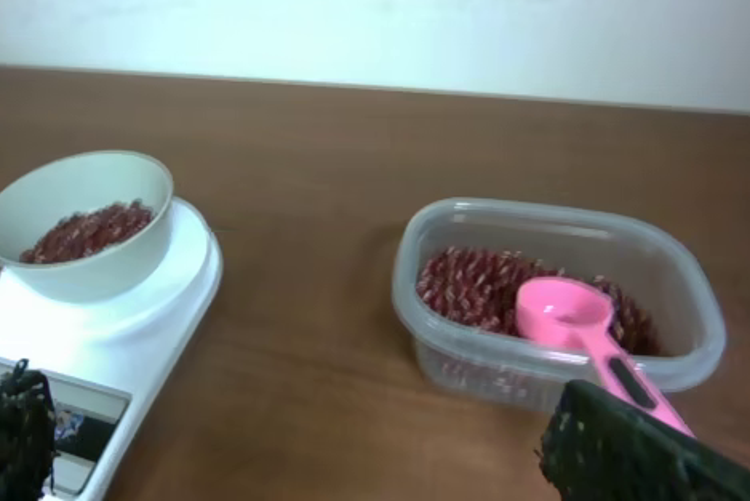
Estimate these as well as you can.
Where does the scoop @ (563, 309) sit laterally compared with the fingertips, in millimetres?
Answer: 140 millimetres right
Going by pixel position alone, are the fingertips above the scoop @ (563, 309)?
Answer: no
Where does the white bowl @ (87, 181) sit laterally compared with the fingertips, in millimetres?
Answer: 166 millimetres left
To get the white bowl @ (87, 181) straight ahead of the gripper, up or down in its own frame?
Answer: down
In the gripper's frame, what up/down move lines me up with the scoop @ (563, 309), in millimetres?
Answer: 96 millimetres down
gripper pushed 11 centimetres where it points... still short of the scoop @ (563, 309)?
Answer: yes
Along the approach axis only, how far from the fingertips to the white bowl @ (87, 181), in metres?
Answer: 0.286 metres
